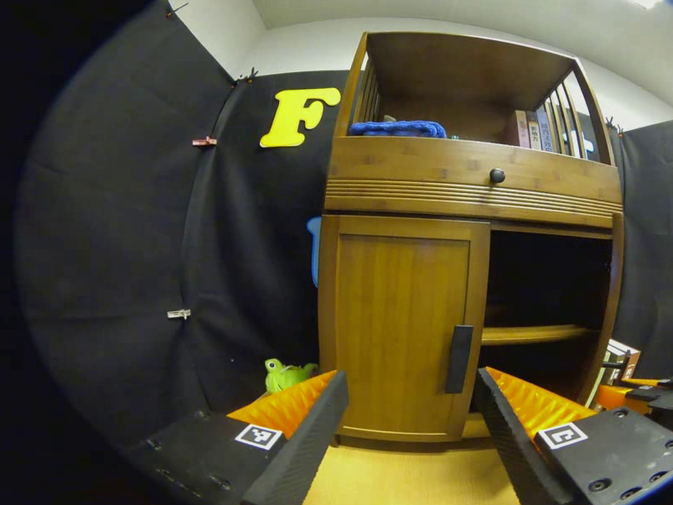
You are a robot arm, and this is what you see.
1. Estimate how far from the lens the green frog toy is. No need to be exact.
About 60cm
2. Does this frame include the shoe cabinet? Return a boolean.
True
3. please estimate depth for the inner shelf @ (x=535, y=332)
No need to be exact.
About 38cm
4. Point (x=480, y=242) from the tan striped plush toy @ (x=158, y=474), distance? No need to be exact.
Can't see any tan striped plush toy
